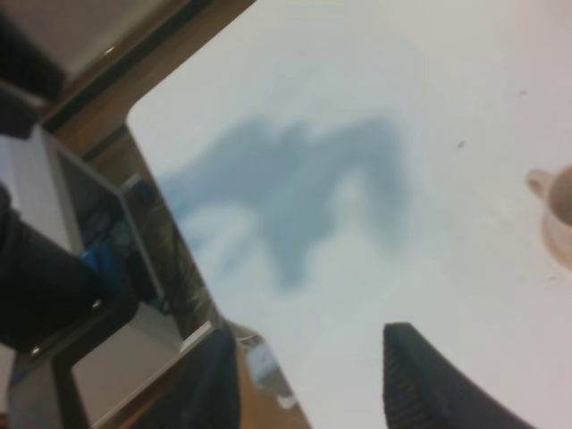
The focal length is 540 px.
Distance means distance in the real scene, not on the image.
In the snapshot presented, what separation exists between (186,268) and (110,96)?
988mm

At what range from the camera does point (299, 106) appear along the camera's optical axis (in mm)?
602

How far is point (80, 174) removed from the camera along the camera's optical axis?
169.1 centimetres

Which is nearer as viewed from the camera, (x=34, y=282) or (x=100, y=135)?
(x=34, y=282)

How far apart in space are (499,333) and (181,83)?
55.1 cm

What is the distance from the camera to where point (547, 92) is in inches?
17.85

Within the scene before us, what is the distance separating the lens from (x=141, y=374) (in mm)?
1404

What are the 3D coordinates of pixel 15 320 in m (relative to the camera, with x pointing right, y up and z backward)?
(-0.253, -0.097, -0.513)

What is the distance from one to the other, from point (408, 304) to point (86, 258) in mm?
344

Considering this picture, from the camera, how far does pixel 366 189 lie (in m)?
0.488

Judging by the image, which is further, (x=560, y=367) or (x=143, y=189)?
(x=143, y=189)

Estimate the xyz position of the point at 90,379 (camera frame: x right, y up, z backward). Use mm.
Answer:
(-466, -389, -1309)

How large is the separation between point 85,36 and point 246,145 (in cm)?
193.1

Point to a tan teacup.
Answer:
(560, 201)

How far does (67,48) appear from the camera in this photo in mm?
2241

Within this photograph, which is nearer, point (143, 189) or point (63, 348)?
point (63, 348)

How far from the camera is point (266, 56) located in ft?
2.266

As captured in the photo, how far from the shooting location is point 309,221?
0.500 metres
